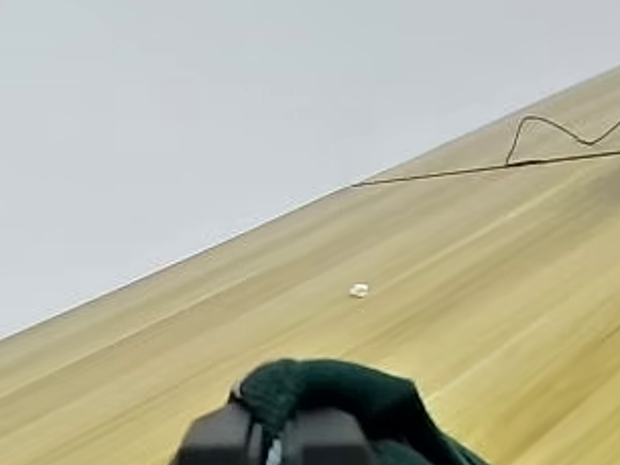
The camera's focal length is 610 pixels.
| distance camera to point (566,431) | 13.0 in |
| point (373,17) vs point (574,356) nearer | Point (574,356) |
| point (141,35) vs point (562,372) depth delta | 16.5 in |
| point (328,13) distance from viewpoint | 37.1 in |
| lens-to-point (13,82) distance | 28.5 in |
